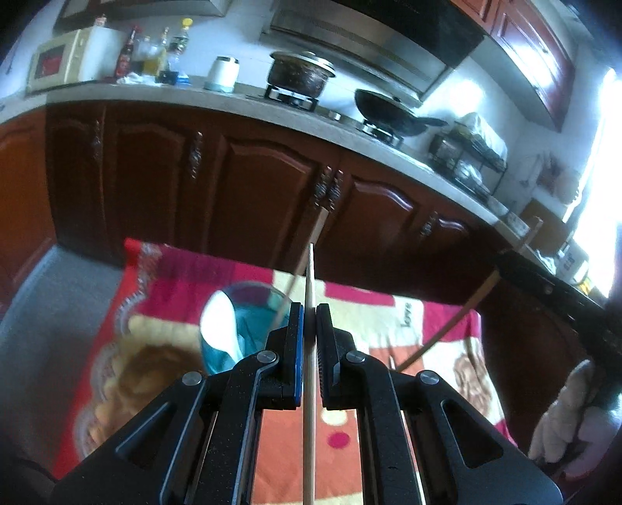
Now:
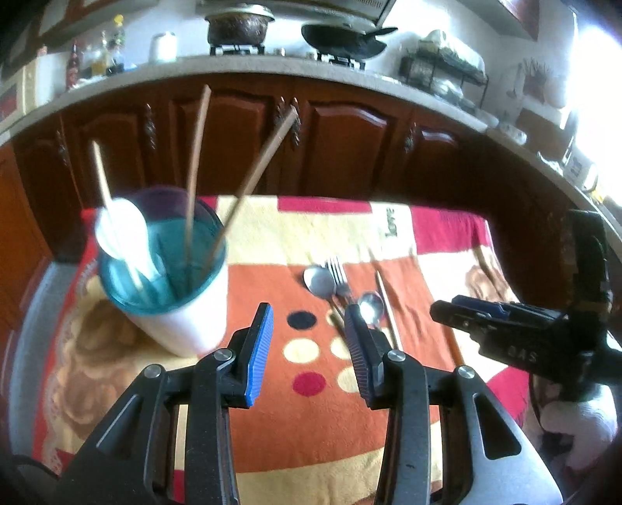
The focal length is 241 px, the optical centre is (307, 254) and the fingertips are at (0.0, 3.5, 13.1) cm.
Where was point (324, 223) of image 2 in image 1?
[357, 311]
